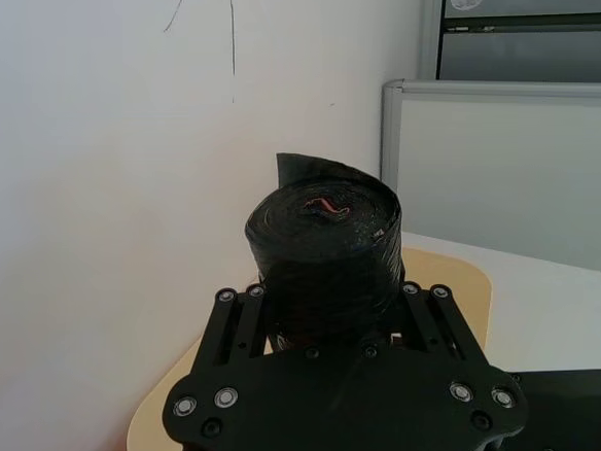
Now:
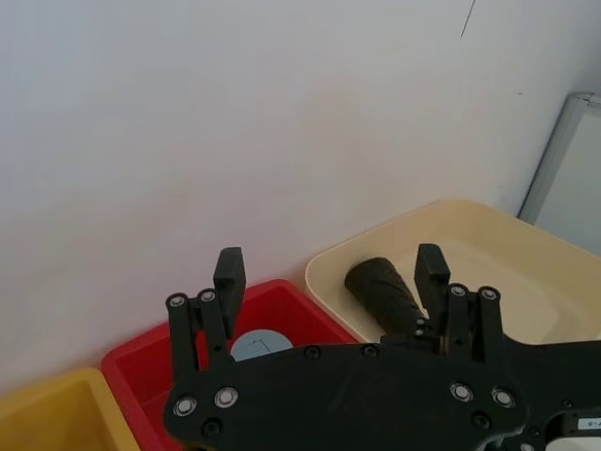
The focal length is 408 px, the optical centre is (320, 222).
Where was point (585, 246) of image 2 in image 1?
[446, 224]
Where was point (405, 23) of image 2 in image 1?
[145, 86]
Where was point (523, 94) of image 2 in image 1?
[336, 103]
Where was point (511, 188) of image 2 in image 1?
hidden
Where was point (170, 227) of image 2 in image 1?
out of view
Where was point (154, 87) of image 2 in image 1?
out of view
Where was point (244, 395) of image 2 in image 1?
on the gripper
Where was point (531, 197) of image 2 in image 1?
hidden
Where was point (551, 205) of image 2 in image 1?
[404, 195]
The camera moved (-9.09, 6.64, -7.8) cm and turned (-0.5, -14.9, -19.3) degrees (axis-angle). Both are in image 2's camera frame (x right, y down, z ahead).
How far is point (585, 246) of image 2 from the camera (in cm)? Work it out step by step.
Match in image 1: (446, 224)
Lens distortion: small
With the camera's turn undone = (446, 224) rotated by (0.5, 14.9, 19.3) degrees = (565, 286)
Parallax in y = 286 - 246 = 40 px
Pixels from centre = 286 - 222 = 64 px
Depth = (focal length * move down - pixels from centre * move ahead) / parallax = (408 * 6.64 - 64 * (-7.8)) / 40 = (2709.12 - (-499.2)) / 40 = 3208.32 / 40 = 80.2 cm
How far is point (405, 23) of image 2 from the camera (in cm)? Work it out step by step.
Match in image 1: (145, 86)
Lens distortion: small
With the camera's turn undone = (145, 86) rotated by (0.5, 14.9, 19.3) degrees = (309, 60)
Parallax in x = 309 - 405 = -96 px
Pixels from centre = 309 - 320 = -11 px
Depth = (focal length * move right - pixels from centre * move ahead) / parallax = (408 * (-9.09) - (-11) * (-7.8)) / (-96) = (-3708.72 - 85.8) / (-96) = -3794.52 / (-96) = 39.5 cm
